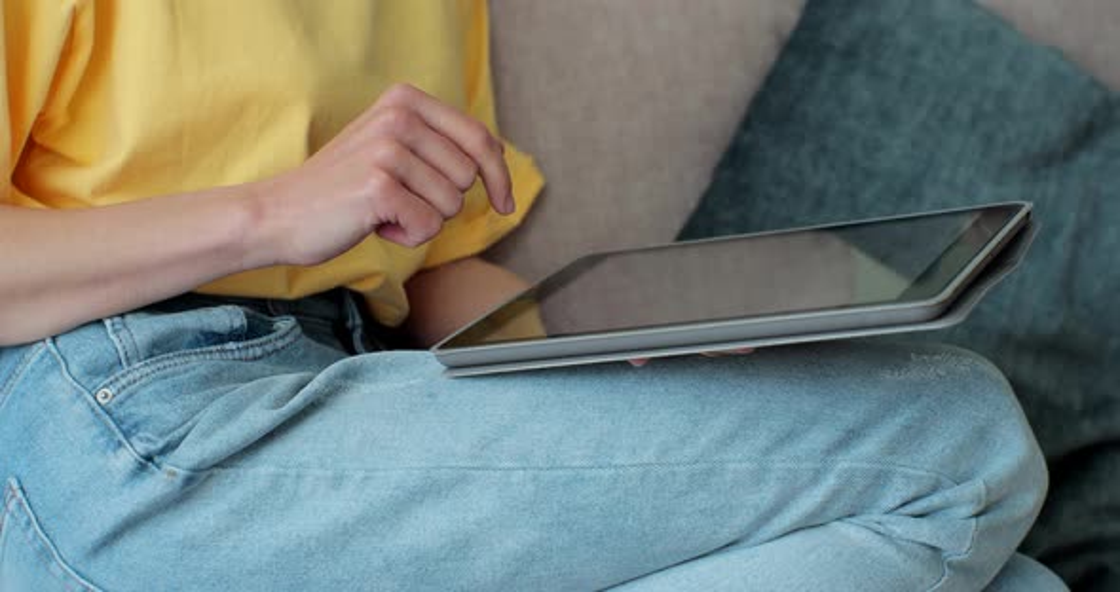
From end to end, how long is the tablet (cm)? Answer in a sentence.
I make the tablet about 25.0 cm.
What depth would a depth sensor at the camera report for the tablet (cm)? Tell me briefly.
89.4 cm, roughly.
